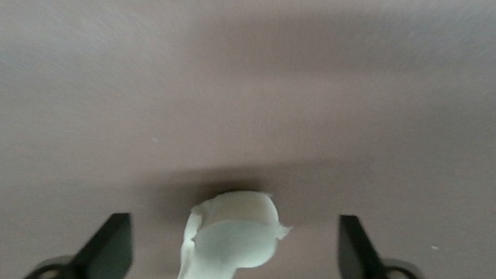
Distance from the claw tips to the bun is estimated at 6 mm.
